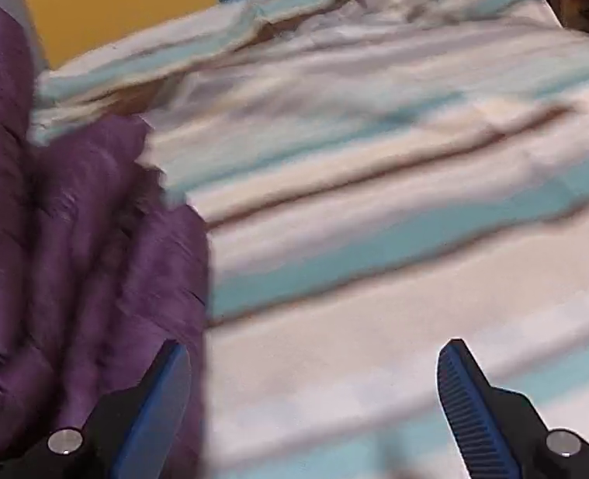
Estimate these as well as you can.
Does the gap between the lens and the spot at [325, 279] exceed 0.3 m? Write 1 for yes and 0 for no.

0

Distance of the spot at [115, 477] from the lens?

About 0.071 m

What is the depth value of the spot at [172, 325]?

About 0.208 m

